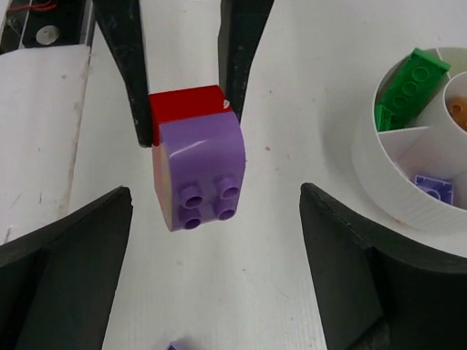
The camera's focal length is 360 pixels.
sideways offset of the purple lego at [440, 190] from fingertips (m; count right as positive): 0.185
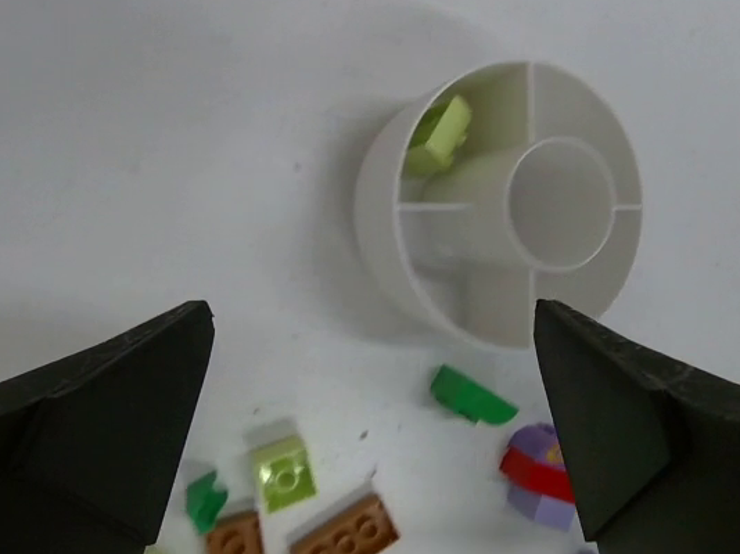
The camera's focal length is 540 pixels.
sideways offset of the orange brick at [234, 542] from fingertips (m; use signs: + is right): -0.084
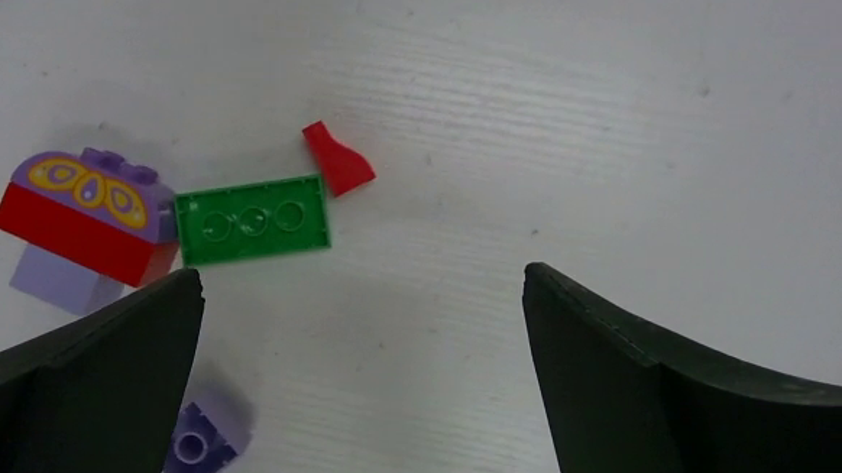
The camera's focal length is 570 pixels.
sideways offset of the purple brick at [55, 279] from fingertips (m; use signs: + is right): -0.122
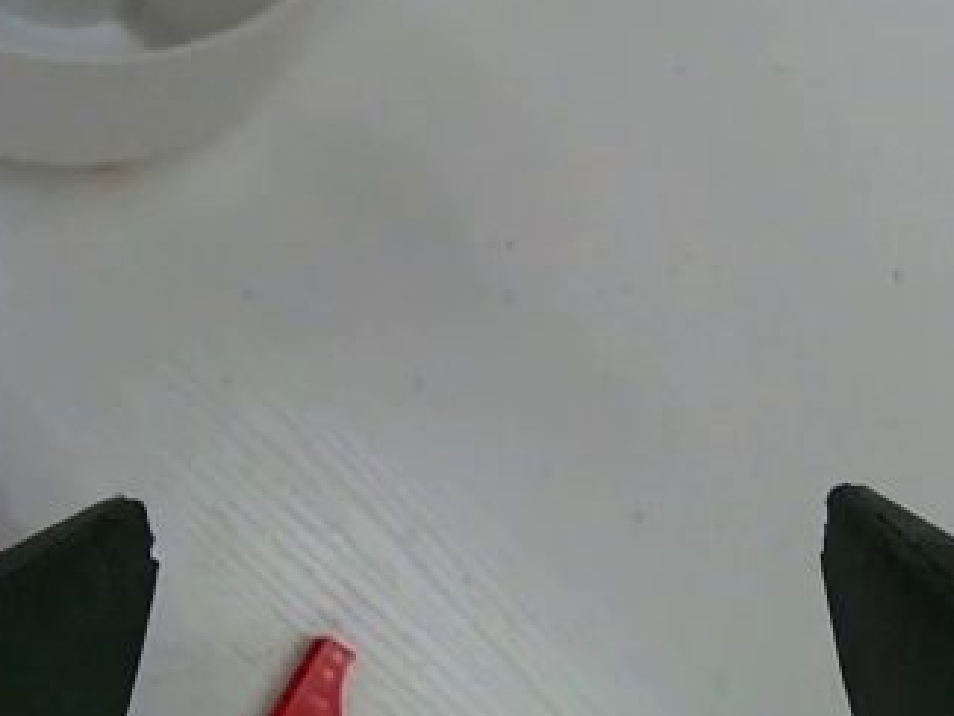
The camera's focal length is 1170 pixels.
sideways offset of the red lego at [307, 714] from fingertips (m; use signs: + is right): -0.056
